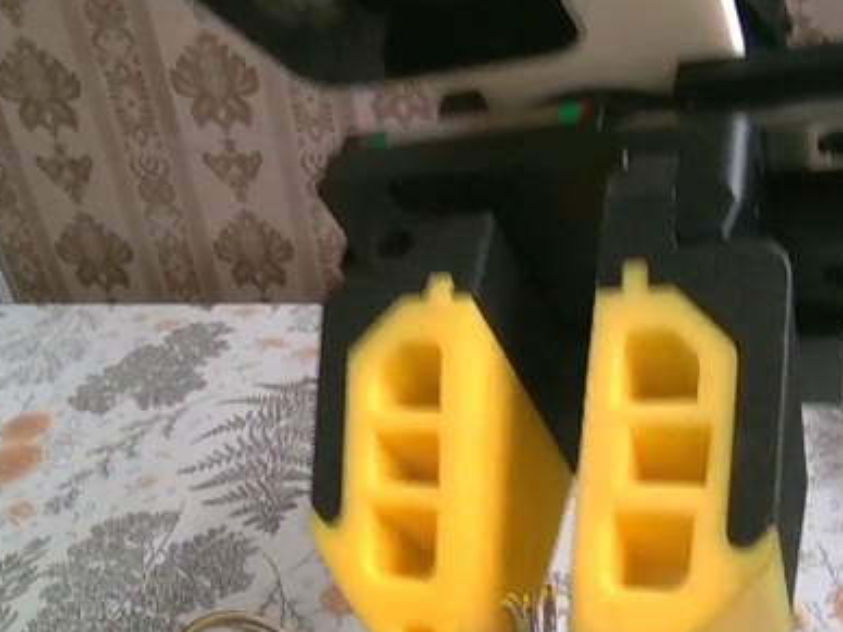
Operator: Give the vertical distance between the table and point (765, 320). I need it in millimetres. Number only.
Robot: 241
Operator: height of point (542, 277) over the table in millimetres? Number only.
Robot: 230
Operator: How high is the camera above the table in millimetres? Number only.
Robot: 291
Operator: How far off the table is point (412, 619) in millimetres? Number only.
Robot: 205
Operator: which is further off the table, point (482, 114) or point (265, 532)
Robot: point (482, 114)
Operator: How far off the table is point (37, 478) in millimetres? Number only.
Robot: 0
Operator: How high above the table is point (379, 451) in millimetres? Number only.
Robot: 220
